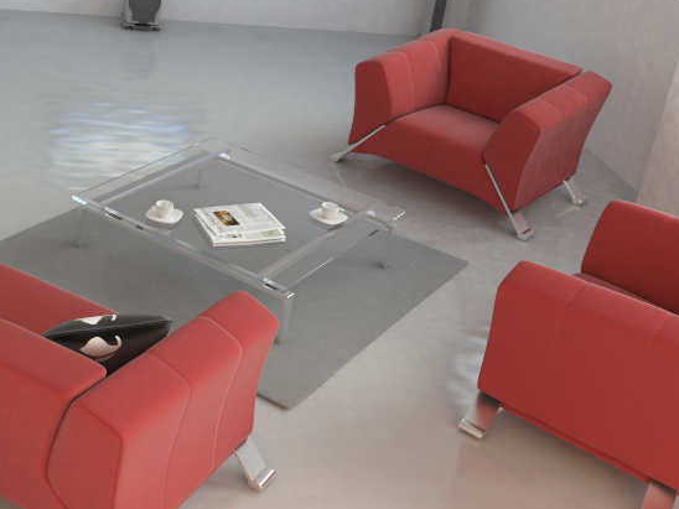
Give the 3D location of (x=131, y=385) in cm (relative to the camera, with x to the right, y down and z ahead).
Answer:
(-57, 36, 302)

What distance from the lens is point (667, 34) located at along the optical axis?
6.55 meters

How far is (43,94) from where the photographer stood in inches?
266

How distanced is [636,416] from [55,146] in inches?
139

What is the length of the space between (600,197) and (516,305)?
2.76m

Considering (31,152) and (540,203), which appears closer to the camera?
(31,152)

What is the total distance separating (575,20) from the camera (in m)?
7.55

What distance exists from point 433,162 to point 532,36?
250 cm

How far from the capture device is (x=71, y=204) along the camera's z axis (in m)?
5.48

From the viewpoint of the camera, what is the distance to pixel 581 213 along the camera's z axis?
642 cm

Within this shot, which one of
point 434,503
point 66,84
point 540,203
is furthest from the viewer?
point 66,84

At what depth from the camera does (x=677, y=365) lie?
3832 mm

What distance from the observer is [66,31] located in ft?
26.1

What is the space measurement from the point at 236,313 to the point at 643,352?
4.63 feet

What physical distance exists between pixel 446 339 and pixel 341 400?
74cm

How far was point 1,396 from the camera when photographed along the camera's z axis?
303 cm

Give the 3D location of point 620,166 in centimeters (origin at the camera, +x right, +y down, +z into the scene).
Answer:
(174, -56, 703)

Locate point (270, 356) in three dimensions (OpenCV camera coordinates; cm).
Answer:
(-29, 42, 456)

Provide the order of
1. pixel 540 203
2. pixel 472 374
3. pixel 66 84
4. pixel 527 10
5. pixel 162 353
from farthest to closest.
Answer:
1. pixel 527 10
2. pixel 66 84
3. pixel 540 203
4. pixel 472 374
5. pixel 162 353

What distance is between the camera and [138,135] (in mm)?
6414

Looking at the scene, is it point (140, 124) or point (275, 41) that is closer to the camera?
point (140, 124)

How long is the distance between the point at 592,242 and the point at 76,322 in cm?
248
